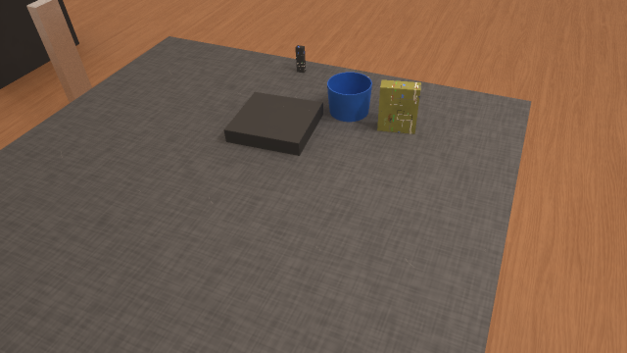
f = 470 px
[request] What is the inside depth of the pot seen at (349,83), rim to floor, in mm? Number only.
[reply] 72
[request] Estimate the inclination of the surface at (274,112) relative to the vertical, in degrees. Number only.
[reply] 90
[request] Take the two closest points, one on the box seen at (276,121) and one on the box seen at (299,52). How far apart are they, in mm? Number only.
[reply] 176
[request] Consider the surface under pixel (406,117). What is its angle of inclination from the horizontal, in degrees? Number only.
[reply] 90
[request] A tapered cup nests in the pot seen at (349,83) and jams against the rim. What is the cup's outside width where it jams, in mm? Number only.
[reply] 99
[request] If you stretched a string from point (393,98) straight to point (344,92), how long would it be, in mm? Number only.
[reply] 181
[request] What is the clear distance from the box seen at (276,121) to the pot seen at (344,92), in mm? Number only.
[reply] 14
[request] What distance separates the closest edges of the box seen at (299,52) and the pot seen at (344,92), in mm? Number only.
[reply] 169
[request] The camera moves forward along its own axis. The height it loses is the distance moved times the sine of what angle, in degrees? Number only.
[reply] 41
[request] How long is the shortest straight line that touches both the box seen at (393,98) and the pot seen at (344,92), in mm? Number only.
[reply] 34
